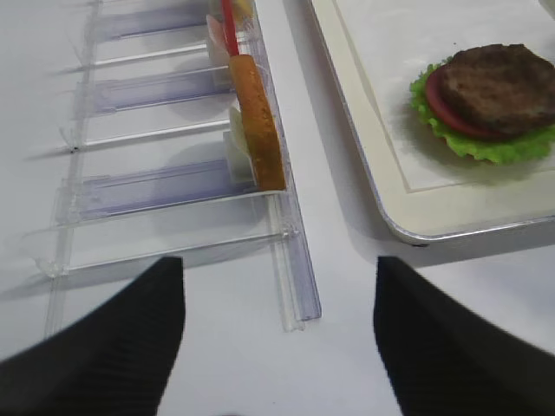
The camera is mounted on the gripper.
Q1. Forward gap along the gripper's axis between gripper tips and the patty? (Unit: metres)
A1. about 0.252 meters

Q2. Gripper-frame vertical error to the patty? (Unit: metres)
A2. up: 0.020 meters

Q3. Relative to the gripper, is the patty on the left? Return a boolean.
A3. false

